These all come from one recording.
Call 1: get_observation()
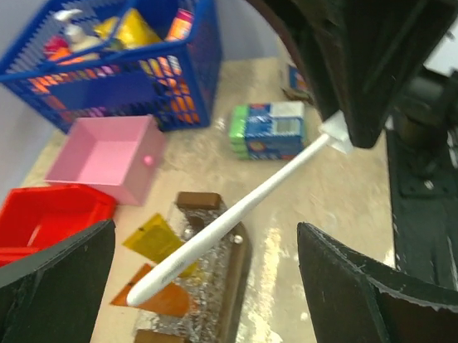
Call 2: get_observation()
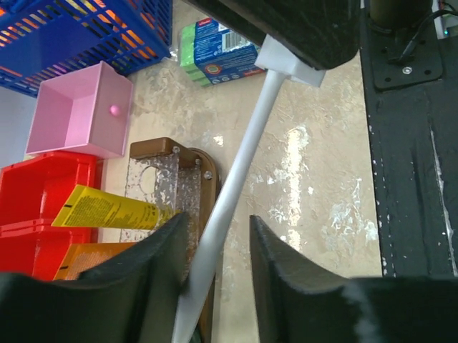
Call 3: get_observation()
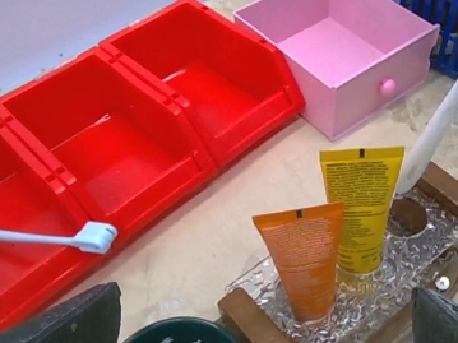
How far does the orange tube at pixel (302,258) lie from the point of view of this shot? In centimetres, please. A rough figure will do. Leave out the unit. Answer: 27
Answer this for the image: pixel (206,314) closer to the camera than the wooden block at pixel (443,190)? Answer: Nope.
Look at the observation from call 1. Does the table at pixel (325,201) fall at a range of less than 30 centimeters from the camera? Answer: Nope.
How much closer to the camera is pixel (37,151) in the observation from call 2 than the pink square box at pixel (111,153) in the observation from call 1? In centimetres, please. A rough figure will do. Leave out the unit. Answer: 14
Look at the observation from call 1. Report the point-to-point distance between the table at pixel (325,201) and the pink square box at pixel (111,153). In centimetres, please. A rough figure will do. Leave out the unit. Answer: 43
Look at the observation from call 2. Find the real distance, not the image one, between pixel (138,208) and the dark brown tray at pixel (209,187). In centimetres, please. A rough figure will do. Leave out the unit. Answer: 11
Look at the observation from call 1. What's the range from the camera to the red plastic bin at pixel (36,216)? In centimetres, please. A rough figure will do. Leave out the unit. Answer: 59
